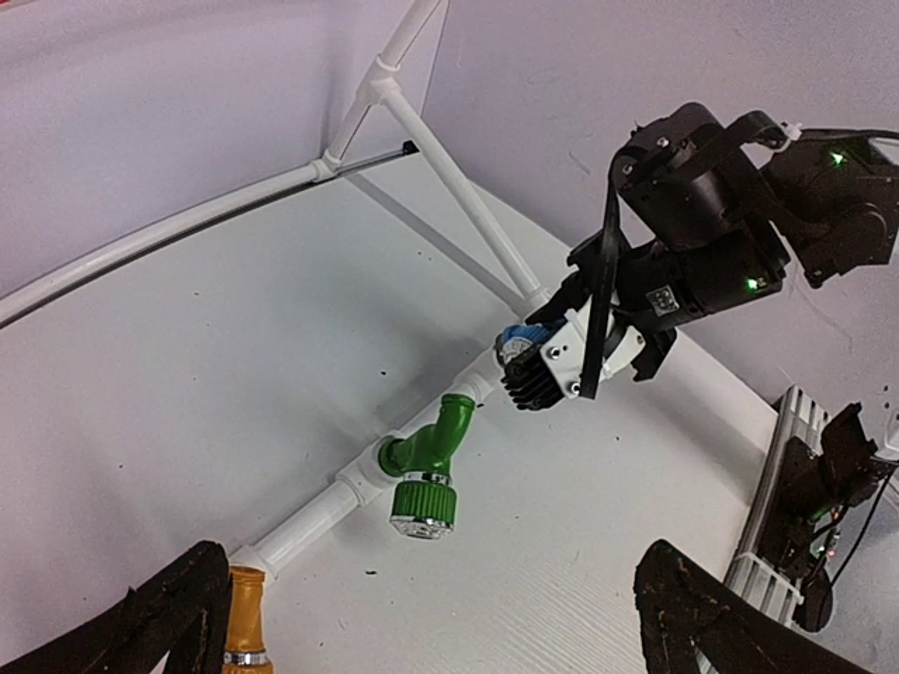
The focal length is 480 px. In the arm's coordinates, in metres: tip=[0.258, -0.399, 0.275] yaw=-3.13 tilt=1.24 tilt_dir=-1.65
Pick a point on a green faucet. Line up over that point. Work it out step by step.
Green faucet: pixel (423, 513)
Spot straight below the gripper: (345, 660)
Error right in the image ≈ 0.029 m
Error up in the image ≈ 0.078 m
Image right, in the arm's axes = (cos(yaw), sin(yaw)) = (cos(-3.13), sin(-3.13)) = (-1.000, -0.012)
Image up, in the arm's axes = (-sin(yaw), cos(yaw)) = (0.012, -1.000)
Move = error right × image right + error up × image up = 0.029 × (-1.000, -0.012) + 0.078 × (0.012, -1.000) = (-0.028, -0.078) m
New position = tip + move = (0.258, -0.399) + (-0.028, -0.078) = (0.230, -0.477) m
Length of the move = √((-0.028)² + (-0.078)²) = 0.083 m
Lined up to begin with (within 0.02 m)? 0.083 ≥ 0.02, so no
